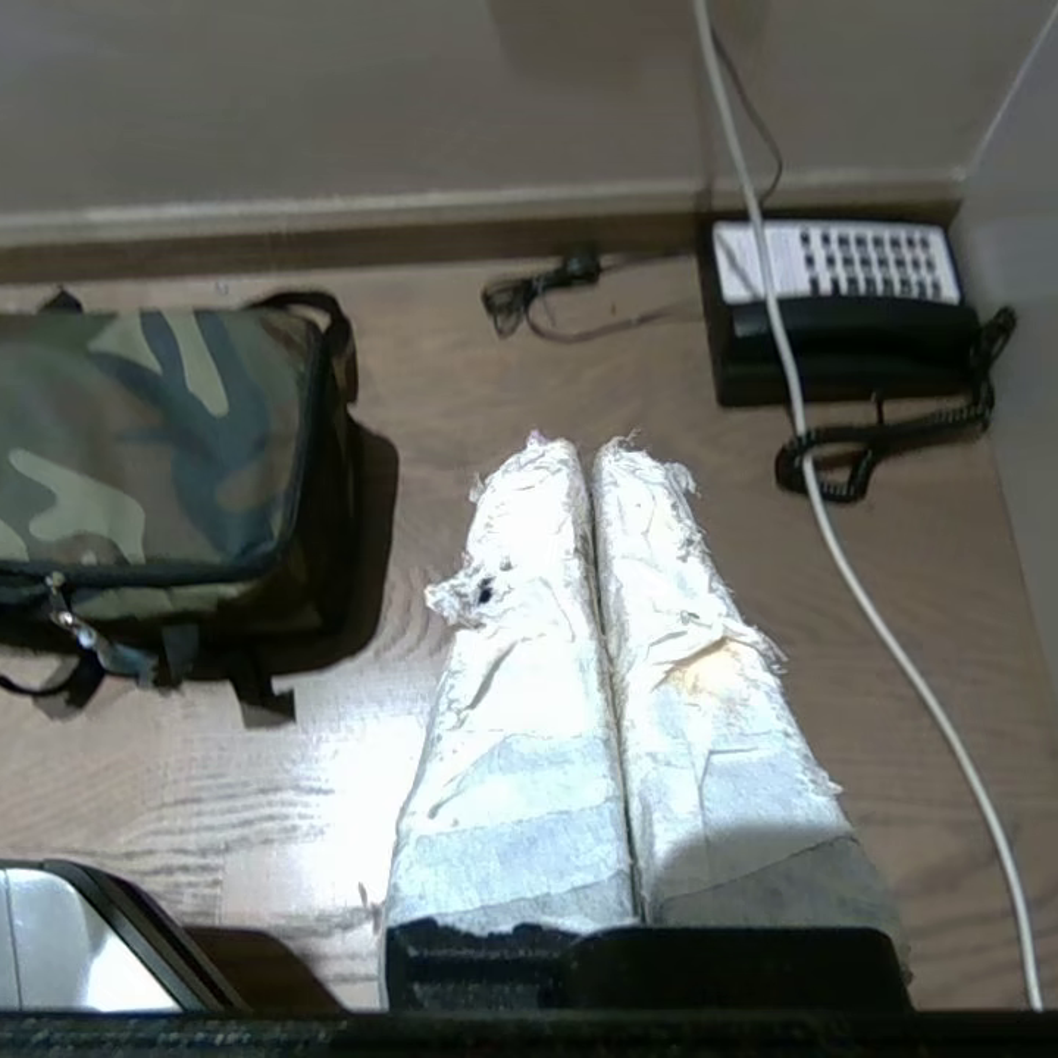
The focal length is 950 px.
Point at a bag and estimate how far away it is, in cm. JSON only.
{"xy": [84, 479], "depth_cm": 60.4}
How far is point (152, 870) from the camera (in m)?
0.67
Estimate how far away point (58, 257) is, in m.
0.85
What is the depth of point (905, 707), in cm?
69.6
